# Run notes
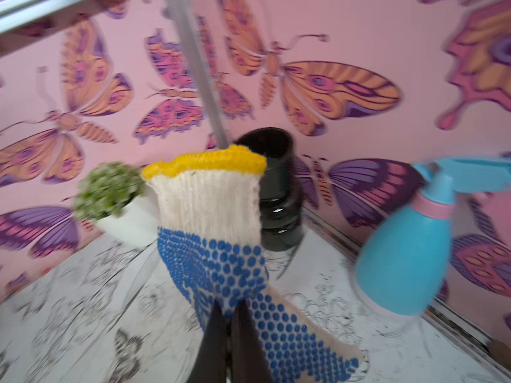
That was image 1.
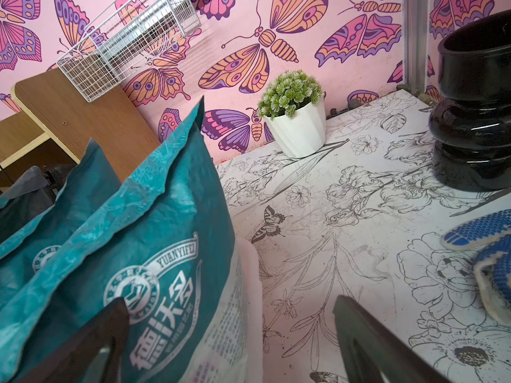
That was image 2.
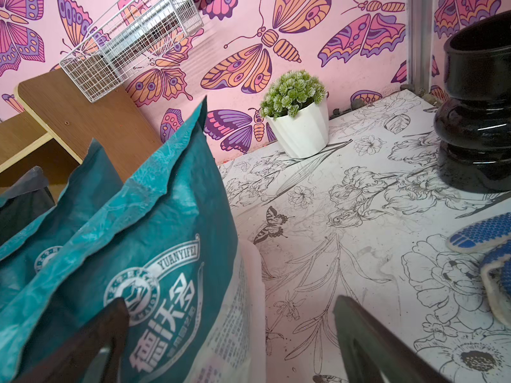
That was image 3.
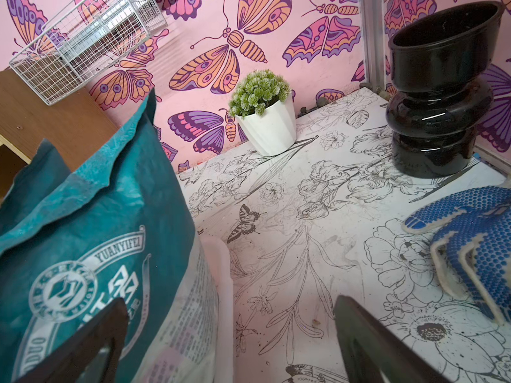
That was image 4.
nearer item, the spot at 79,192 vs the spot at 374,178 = spot at 79,192
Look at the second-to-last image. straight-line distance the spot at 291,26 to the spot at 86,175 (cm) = 53.5
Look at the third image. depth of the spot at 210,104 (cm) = 61.2
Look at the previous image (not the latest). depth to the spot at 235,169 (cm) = 64.0
